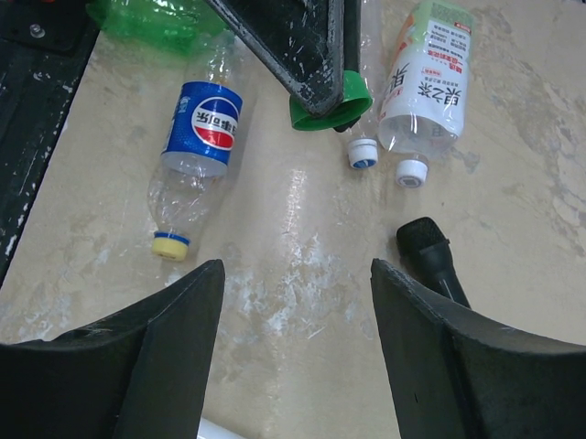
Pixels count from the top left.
What translation, in centimetres, carries the fingertip point onto the black microphone? Express it along the camera axes: x right, y down, z forward.
(11.9, 0.3, 19.2)
Give me the position of the bottle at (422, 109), taking the gripper's closed fingertip point as the reference, in centimetres along the camera axes (x right, y down, z forward).
(12.3, -13.3, 20.7)
